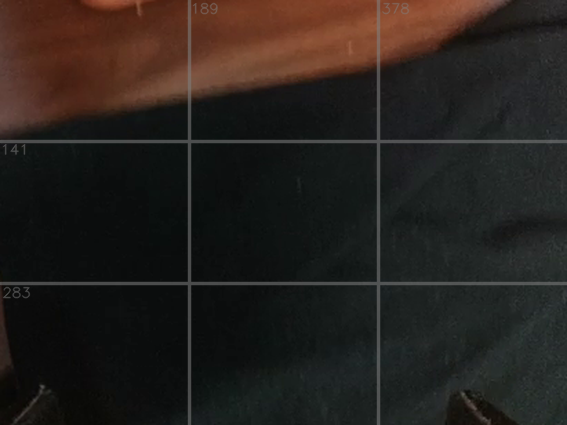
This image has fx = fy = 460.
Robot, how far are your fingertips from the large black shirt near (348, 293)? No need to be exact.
Approximately 82 mm

